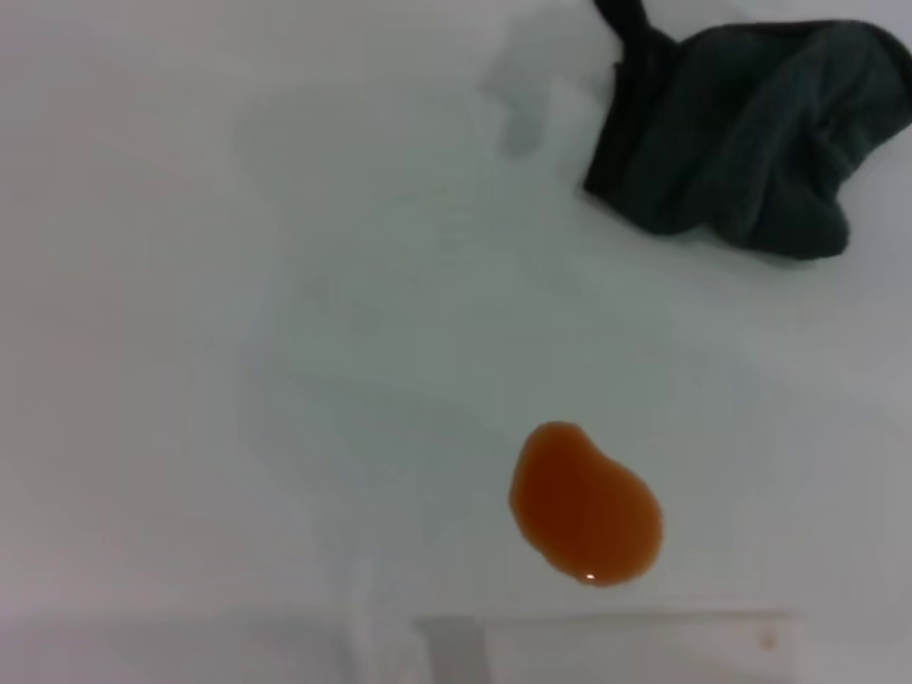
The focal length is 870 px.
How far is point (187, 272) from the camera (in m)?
0.27
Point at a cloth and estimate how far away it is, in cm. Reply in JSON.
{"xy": [736, 131], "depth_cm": 28.7}
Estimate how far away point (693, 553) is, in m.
0.25
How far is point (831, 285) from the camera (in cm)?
30.1
